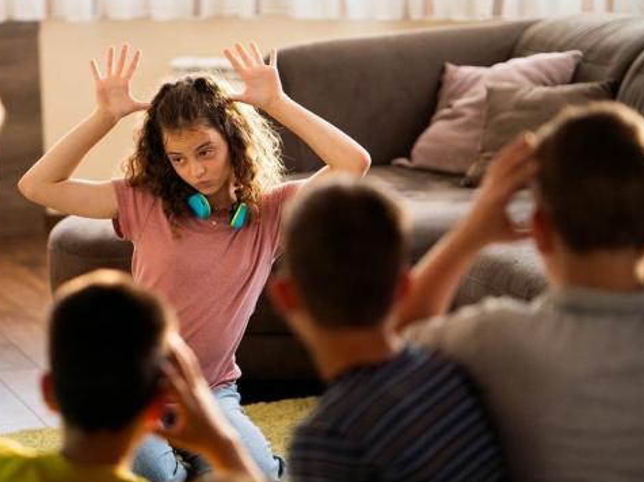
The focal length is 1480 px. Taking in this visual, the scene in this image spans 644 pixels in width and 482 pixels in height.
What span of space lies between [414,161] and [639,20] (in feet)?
2.48

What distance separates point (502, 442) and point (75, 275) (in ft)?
7.05

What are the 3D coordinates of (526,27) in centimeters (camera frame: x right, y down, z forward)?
(64, -67, 467)

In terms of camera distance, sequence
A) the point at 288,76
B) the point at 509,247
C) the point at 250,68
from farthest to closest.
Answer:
the point at 288,76 > the point at 509,247 > the point at 250,68

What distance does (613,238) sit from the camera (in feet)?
5.18

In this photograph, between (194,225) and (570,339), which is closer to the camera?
(570,339)

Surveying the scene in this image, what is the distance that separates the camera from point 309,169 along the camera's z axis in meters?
4.27

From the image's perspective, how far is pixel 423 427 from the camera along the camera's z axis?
4.92ft

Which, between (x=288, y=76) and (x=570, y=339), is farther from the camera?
(x=288, y=76)

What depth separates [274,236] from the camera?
284 cm

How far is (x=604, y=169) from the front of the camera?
1.58 metres

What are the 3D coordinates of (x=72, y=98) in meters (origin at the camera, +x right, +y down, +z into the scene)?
(-0.93, -0.54, 5.50)

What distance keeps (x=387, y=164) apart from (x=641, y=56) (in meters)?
0.85

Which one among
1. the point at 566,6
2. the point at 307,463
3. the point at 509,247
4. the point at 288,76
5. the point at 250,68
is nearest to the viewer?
the point at 307,463

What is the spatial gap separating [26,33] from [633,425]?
4.26 meters

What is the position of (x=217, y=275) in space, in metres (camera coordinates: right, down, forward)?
(-0.20, 0.07, 2.79)

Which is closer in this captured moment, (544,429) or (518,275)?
(544,429)

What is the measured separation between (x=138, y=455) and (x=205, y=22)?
3.13m

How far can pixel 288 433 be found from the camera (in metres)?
3.35

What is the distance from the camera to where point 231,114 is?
2803 millimetres

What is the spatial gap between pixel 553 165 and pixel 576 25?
292 cm

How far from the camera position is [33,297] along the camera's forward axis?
470cm

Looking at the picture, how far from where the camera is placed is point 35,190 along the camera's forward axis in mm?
2780
